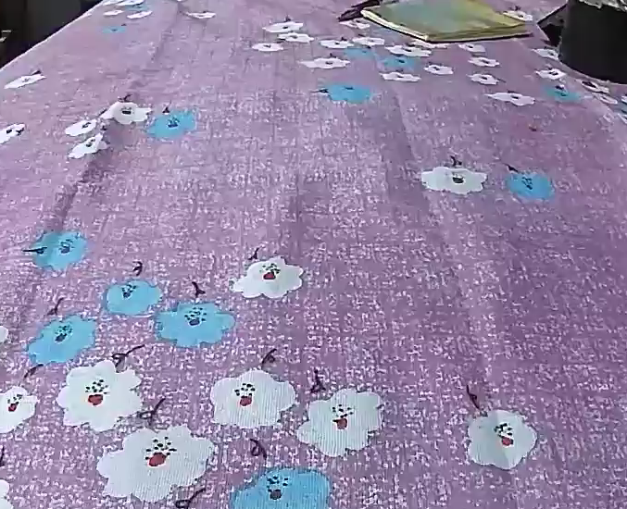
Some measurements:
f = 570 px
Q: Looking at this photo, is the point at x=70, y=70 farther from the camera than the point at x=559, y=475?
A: yes
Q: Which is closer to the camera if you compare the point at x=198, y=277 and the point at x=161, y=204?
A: It's the point at x=198, y=277.
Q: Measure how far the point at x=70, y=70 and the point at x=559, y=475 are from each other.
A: They're about 14.2 inches apart.
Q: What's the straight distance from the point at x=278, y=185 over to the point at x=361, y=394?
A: About 4.0 inches, straight-line.
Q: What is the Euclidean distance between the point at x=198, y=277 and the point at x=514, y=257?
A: Estimated: 4.0 inches.
